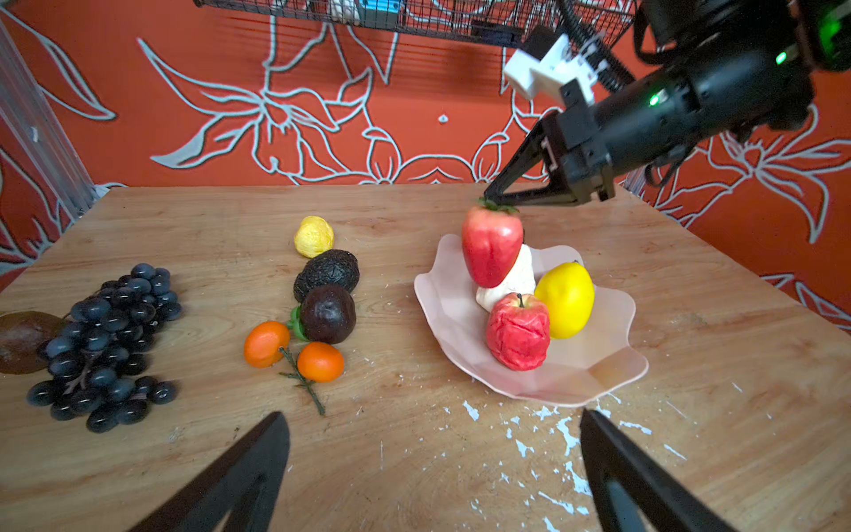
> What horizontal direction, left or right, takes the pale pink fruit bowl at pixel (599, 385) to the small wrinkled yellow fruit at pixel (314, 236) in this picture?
Left.
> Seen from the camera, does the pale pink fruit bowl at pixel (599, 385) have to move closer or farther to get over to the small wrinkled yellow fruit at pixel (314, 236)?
Farther.
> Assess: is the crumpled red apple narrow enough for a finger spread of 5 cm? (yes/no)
No.
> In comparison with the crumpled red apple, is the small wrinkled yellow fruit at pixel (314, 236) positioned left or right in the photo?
Left.
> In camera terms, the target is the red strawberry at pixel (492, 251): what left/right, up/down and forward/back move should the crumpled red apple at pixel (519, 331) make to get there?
Left 3.1 cm, up 7.5 cm and back 2.4 cm.
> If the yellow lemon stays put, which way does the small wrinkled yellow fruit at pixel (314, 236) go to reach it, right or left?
Right.
